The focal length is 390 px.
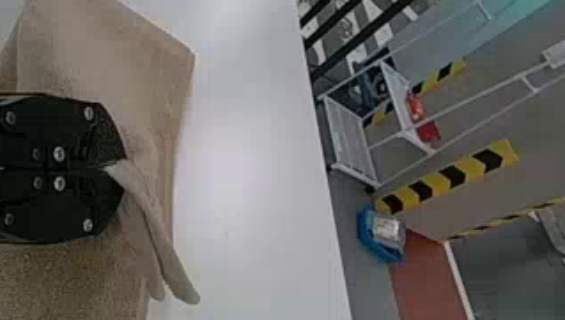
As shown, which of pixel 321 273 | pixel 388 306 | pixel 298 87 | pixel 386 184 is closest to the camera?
pixel 321 273

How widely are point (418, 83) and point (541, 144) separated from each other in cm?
84.3

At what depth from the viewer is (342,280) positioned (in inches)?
19.88

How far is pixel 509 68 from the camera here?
214.7 cm

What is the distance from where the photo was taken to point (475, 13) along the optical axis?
2427 mm

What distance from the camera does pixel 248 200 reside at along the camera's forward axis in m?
0.454

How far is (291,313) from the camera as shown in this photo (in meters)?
0.416

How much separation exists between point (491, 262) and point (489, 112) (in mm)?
1923

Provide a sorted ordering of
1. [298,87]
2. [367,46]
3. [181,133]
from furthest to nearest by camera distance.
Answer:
[367,46]
[298,87]
[181,133]

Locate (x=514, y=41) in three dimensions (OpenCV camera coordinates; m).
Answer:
(1.254, -0.644, 2.179)

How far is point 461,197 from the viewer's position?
90.74 inches

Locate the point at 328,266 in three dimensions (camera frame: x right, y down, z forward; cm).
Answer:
(5.8, 13.8, 50.0)

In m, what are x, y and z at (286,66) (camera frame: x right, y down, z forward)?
(0.005, -0.166, 0.687)

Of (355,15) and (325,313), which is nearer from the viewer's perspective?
(325,313)

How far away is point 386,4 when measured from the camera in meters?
5.245

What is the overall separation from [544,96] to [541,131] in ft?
0.592

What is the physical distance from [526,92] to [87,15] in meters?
2.170

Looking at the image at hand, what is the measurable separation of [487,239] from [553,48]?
2244mm

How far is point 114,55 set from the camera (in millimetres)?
395

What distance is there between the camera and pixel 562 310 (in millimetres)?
4252

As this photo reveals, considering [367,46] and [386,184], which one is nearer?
[386,184]

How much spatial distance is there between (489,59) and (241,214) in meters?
2.274
